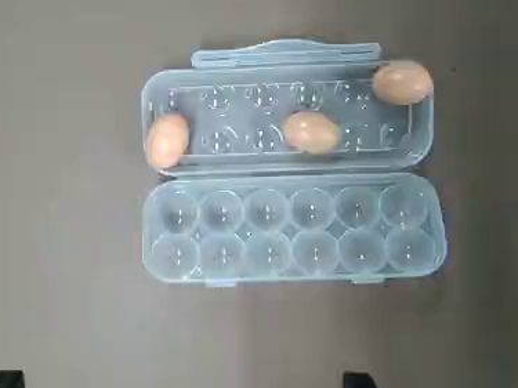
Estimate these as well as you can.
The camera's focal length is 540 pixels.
* **the brown egg at (401, 82)_width (cm):** 5.6
